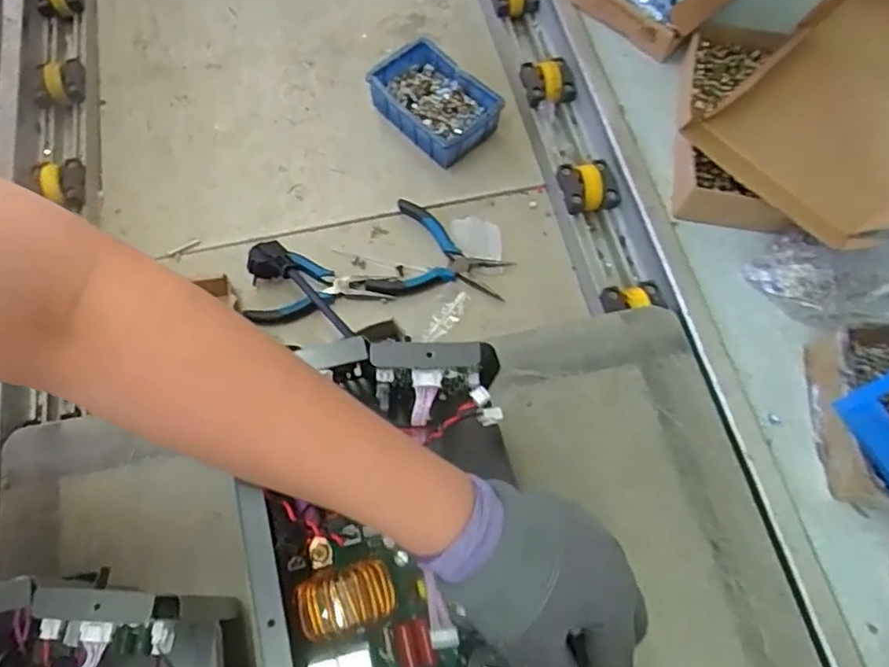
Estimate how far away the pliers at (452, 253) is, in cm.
66.4
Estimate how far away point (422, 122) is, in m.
0.70
